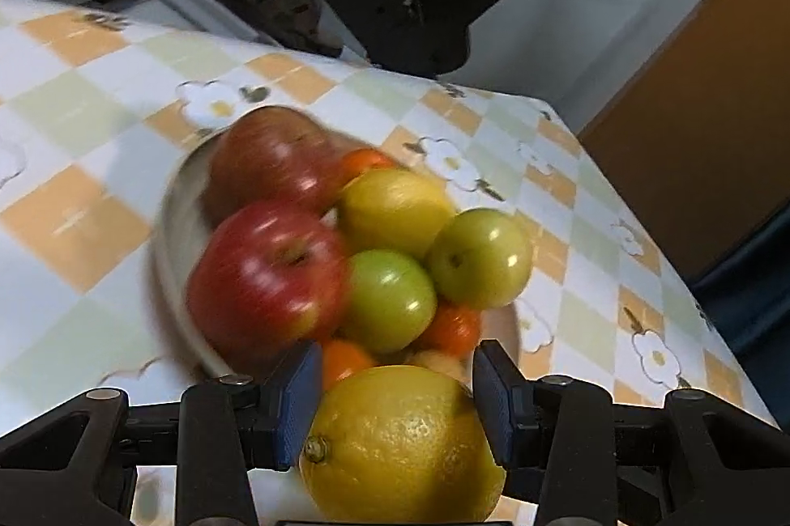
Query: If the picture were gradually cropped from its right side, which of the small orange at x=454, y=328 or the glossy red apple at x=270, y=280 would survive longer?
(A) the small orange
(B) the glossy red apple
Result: (B) the glossy red apple
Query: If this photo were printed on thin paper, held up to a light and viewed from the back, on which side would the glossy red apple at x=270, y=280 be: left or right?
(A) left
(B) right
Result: (B) right
